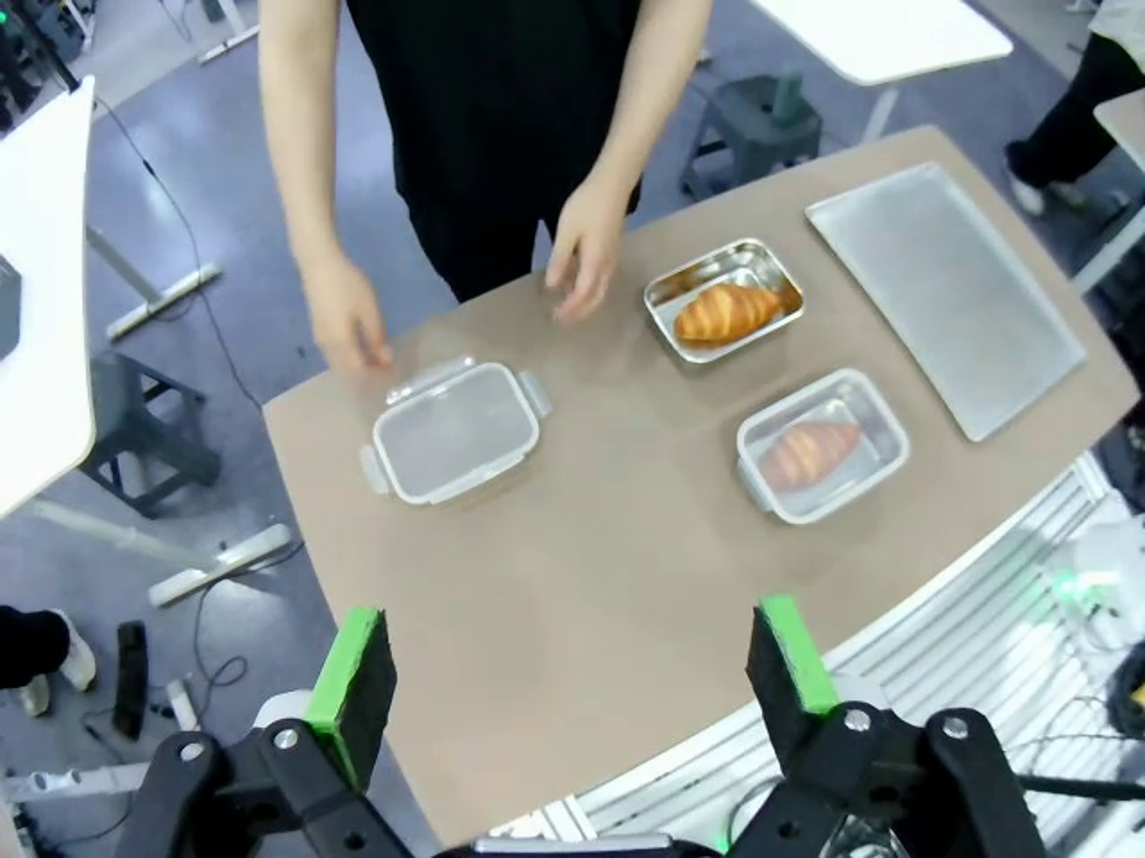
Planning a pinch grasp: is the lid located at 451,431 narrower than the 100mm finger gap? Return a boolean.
false

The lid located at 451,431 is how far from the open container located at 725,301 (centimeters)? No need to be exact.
37

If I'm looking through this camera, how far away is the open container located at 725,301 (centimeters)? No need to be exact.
77

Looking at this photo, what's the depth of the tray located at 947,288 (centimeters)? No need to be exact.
82

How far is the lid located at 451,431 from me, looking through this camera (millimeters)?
767

